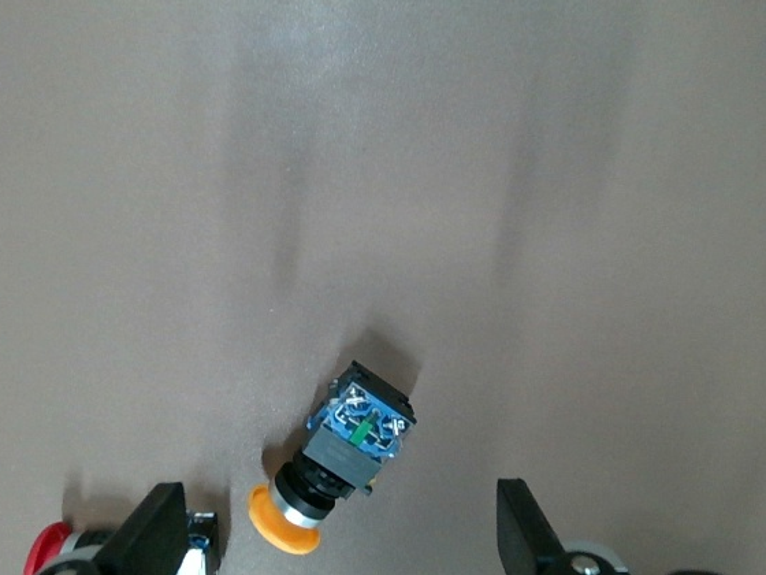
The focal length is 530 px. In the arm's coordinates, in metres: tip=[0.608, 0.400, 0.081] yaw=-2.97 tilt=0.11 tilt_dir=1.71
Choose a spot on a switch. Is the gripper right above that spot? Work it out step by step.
Switch: at (339, 452)
Spot straight below the gripper: (349, 412)
Gap right in the image ≈ -0.005 m
Gap up in the image ≈ -0.017 m
Image right, in the arm's axes = (cos(yaw), sin(yaw)) = (cos(-2.97), sin(-2.97)) = (-0.985, -0.171)
Image up, in the arm's axes = (-sin(yaw), cos(yaw)) = (0.171, -0.985)
Move = gap right × image right + gap up × image up = -0.005 × (-0.985, -0.171) + (-0.017) × (0.171, -0.985) = (0.002, 0.018) m
Target = tip + move = (0.608, 0.400) + (0.002, 0.018) = (0.610, 0.418) m
Distance to move = √(0.002² + 0.018²) = 0.018 m
Lined up (within 0.02 m)? 0.018 < 0.02, so yes
